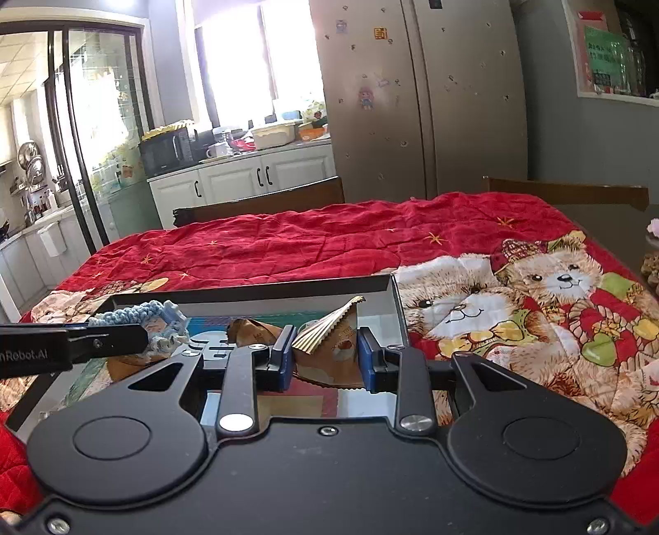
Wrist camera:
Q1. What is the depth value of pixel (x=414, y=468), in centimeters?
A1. Pixel (x=414, y=468) appears at a camera distance of 4.3 centimeters.

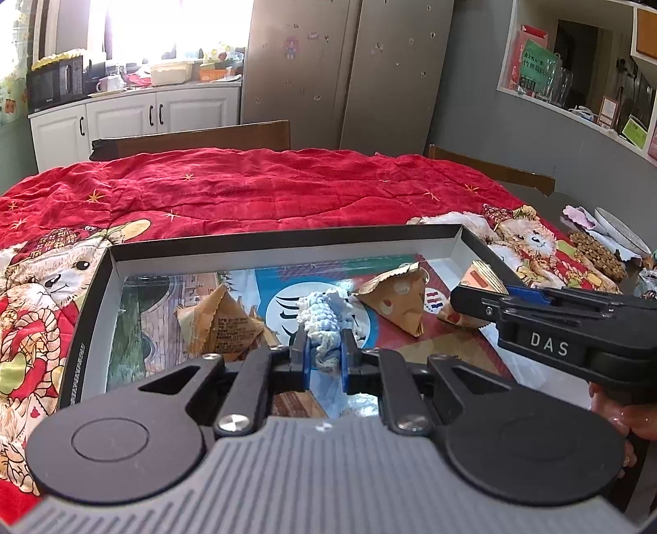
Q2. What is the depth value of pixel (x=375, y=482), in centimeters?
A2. Pixel (x=375, y=482) appears at a camera distance of 4.2 centimeters.

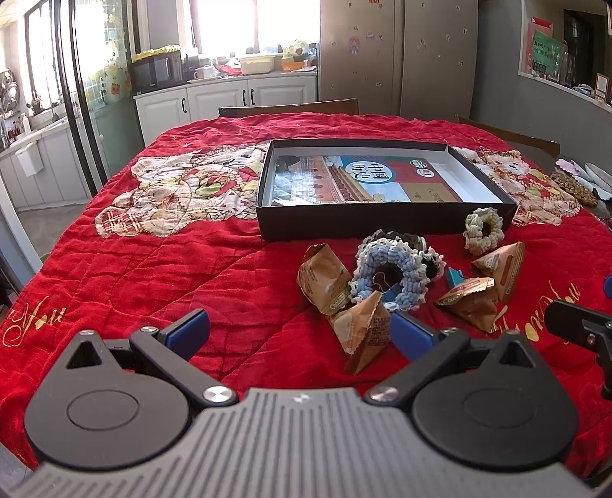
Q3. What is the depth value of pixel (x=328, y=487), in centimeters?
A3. Pixel (x=328, y=487) appears at a camera distance of 3.4 centimeters.

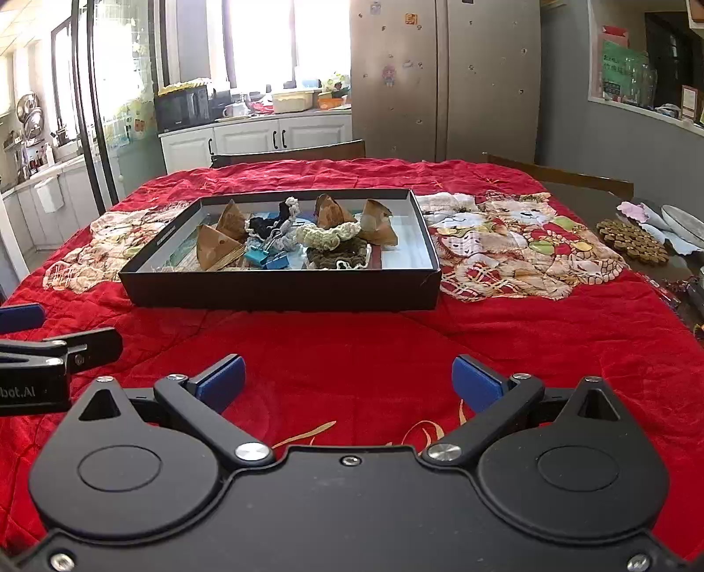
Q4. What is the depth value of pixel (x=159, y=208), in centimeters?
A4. Pixel (x=159, y=208) appears at a camera distance of 54.8 centimeters.

